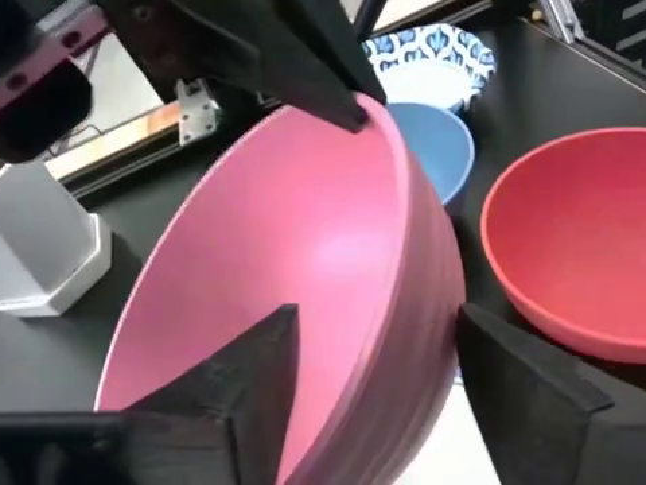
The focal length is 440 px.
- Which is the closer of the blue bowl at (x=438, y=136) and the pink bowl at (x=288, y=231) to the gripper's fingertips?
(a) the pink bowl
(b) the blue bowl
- a
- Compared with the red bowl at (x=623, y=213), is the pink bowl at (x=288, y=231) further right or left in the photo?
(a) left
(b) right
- a
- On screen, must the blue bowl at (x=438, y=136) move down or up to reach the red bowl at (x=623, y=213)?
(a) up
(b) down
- b
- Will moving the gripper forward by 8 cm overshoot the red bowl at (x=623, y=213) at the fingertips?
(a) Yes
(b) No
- b
